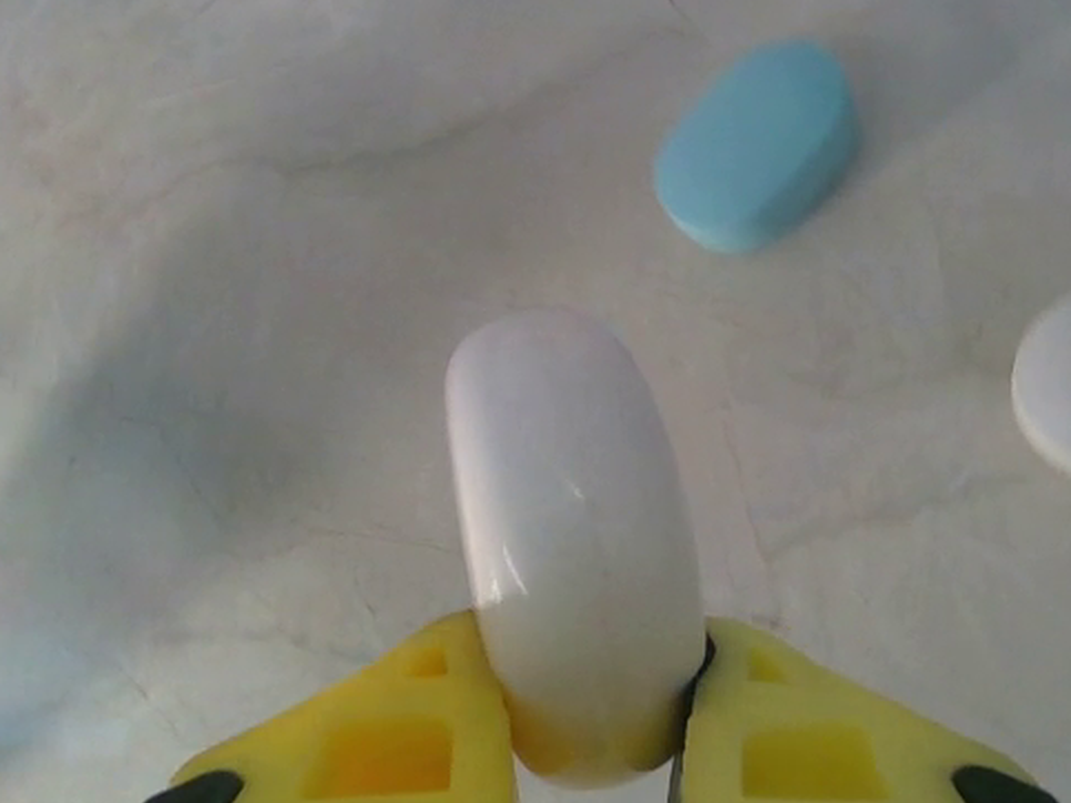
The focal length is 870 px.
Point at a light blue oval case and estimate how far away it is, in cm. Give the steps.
Location: (752, 158)
Edge pixels: (685, 233), (838, 63)
Size in the image = √((838 − 685)² + (233 − 63)²) = 229 px
Physical size ≈ 5.9 cm
Distance from the camera = focal length × physical size / size in the image = 870 × 5.9 / 229 = 22.4 cm
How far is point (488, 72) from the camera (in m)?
0.32
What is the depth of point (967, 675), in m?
0.20
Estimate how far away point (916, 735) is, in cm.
6.7
